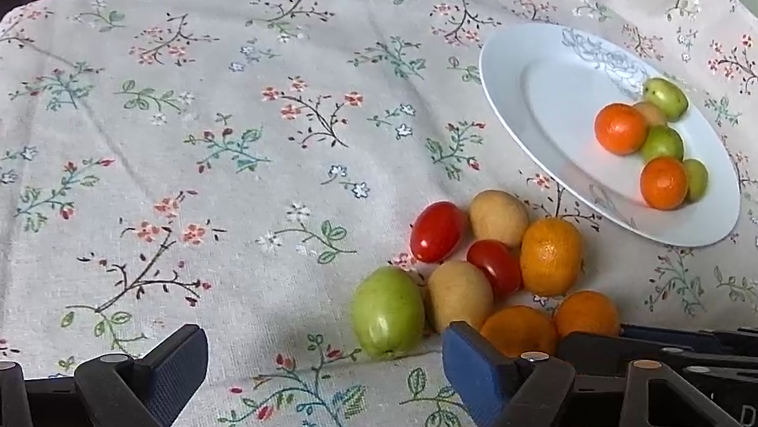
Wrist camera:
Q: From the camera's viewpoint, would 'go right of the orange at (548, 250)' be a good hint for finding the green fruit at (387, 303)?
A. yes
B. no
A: B. no
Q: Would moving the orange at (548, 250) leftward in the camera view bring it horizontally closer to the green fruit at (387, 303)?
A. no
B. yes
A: B. yes
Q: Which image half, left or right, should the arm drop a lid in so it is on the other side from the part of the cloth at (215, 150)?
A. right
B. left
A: A. right
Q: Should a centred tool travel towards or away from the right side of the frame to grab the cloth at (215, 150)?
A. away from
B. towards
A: A. away from
